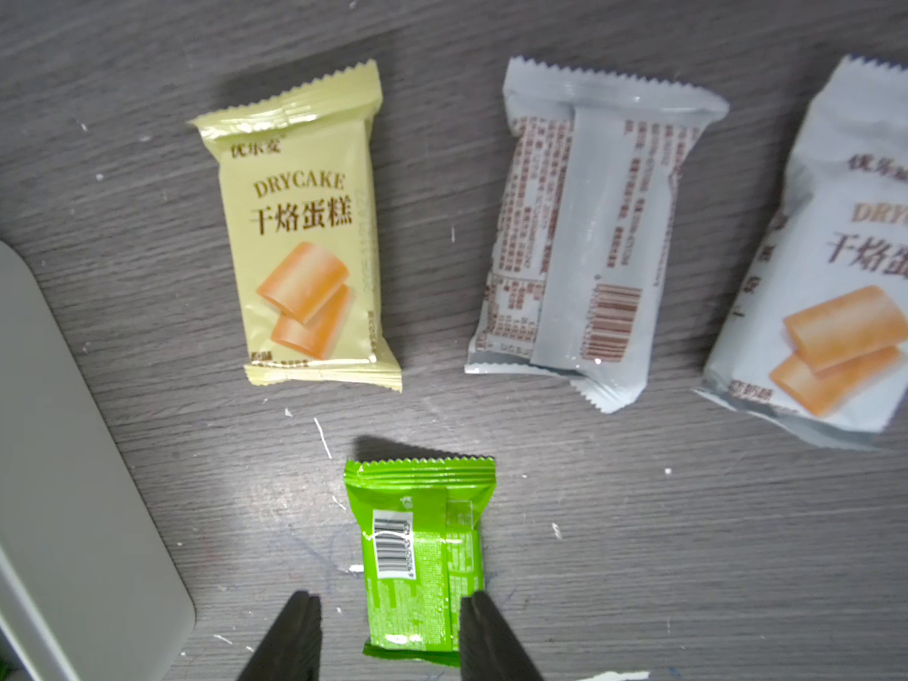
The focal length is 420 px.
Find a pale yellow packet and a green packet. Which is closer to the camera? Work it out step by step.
Pale yellow packet: at (289, 145), depth ≈ 11.8 cm
Green packet: at (416, 503), depth ≈ 15.1 cm
Depths: 11.8 < 15.1
Closer: pale yellow packet
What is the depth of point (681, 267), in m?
0.126
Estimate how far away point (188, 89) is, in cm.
13.0
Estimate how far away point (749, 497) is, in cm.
14.4
